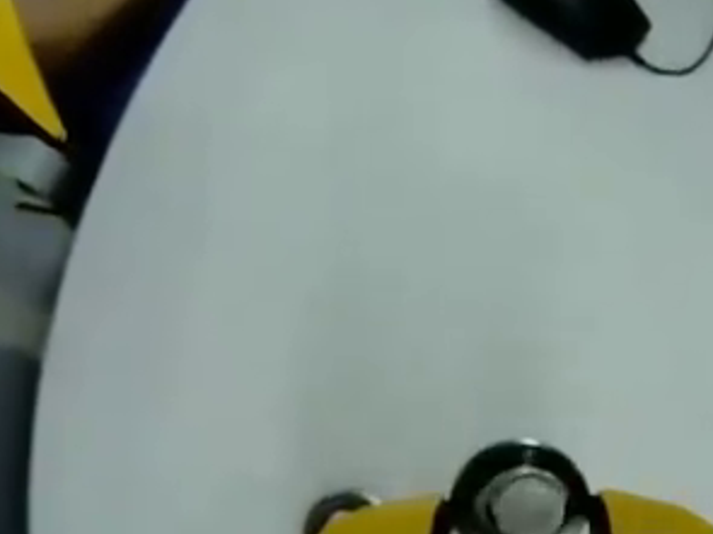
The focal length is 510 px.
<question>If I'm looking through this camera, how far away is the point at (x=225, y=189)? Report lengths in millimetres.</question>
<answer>247 millimetres</answer>
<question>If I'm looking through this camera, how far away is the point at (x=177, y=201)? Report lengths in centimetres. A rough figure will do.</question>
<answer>25 centimetres</answer>
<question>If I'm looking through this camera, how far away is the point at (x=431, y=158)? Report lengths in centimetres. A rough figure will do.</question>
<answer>23 centimetres</answer>
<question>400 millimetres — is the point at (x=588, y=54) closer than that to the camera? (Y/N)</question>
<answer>Y</answer>
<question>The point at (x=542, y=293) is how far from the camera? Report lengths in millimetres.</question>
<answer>191 millimetres</answer>
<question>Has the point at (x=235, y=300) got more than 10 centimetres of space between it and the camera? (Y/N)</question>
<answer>Y</answer>
